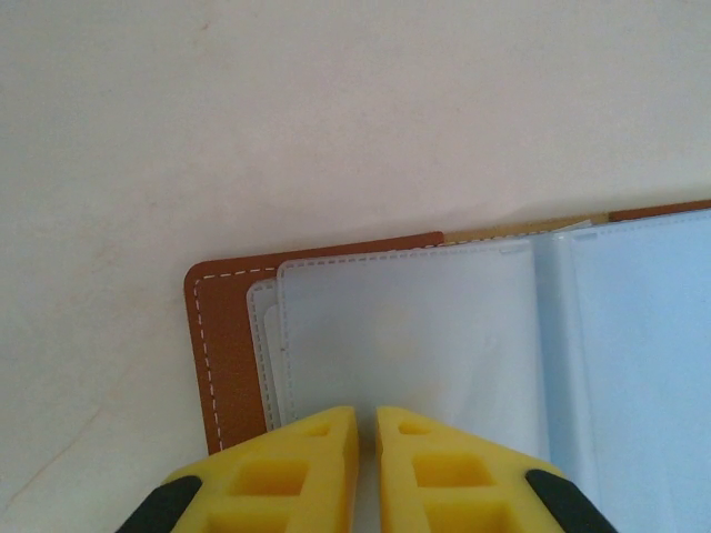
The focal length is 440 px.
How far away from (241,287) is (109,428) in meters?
0.041

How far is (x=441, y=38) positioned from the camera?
0.101 meters

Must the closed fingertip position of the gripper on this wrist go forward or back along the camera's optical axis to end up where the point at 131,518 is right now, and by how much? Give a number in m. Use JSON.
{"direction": "back", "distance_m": 0.039}

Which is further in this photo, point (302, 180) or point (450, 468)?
point (302, 180)

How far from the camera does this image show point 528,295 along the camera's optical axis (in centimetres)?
9.8

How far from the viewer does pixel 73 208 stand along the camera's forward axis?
3.47 inches

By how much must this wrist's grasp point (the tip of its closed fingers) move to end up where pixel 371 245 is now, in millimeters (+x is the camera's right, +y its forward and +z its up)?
(2, 6, 39)

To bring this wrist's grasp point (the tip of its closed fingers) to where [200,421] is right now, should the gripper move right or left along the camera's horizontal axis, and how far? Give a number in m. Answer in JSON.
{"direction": "left", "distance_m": 0.035}

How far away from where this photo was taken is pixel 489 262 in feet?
0.315

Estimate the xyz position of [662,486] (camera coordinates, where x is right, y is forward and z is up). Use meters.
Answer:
(0.078, 0.110, -0.056)

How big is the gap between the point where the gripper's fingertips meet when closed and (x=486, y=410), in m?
0.028

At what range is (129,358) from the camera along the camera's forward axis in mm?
91

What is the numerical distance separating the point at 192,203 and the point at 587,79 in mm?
100

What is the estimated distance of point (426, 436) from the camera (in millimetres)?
75

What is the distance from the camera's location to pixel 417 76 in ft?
0.330

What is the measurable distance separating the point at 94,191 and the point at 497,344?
0.091 meters

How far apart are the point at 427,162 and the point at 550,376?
0.057 meters

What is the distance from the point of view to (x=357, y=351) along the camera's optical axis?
0.302 feet

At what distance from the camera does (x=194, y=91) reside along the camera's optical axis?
0.092 metres

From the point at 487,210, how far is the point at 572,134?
30mm

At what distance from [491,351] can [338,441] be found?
4.2 cm

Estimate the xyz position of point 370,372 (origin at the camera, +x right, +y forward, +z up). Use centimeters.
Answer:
(0.3, 9.3, -2.3)

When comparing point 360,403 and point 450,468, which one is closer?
point 450,468

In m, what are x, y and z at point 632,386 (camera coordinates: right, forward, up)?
(0.068, 0.106, -0.030)
